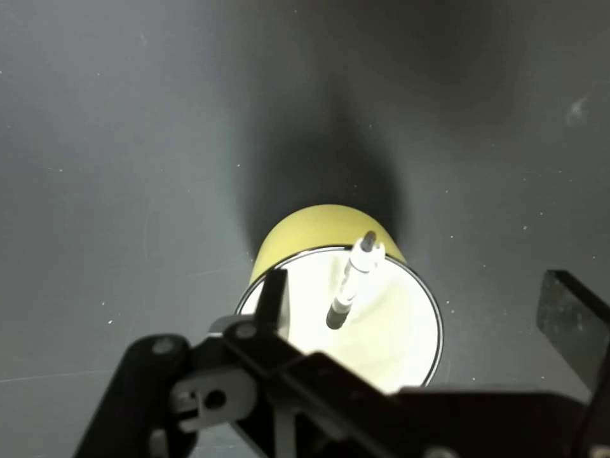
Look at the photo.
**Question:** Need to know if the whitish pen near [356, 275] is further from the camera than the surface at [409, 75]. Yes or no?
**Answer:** No.

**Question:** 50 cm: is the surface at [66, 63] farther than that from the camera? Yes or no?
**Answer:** No.

